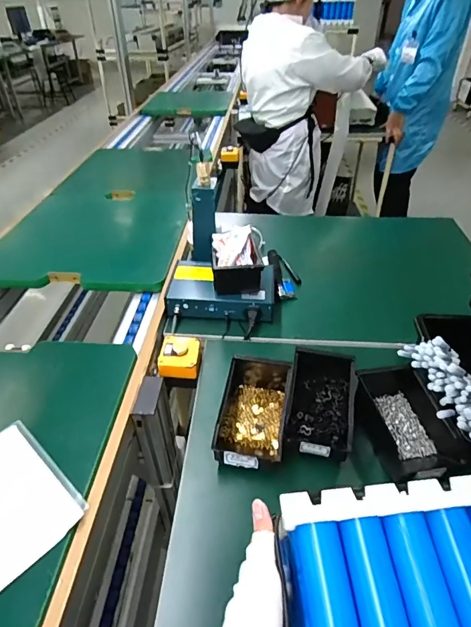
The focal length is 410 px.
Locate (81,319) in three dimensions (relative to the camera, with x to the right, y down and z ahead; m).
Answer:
(-0.543, 0.022, 1.431)

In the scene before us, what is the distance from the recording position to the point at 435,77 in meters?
1.734

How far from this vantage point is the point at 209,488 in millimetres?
597

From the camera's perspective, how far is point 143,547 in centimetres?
80.8

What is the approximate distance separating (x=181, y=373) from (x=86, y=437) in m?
0.194

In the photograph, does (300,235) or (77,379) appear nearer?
(77,379)

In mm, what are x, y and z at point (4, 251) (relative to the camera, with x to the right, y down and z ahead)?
(-610, -165, 1074)

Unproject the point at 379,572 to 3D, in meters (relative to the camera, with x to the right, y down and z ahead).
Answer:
(0.127, 0.230, 0.361)

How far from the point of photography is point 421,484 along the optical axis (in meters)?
0.390

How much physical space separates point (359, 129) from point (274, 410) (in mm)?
1706

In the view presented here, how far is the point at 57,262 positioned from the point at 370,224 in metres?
0.931

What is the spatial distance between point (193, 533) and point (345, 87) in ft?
4.986

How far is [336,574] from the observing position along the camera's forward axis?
357 mm

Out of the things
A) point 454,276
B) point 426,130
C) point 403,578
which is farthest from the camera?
point 426,130

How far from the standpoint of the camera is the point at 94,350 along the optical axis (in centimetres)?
78.0

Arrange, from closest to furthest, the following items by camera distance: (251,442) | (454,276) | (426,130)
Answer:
(251,442), (454,276), (426,130)

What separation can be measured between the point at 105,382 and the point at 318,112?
1669 mm

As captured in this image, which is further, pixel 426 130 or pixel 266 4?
pixel 426 130

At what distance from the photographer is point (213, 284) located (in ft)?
2.847

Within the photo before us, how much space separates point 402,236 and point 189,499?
980 mm

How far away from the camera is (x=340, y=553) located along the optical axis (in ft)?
1.202

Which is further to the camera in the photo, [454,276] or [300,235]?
[300,235]

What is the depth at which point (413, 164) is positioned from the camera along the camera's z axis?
2.061 m
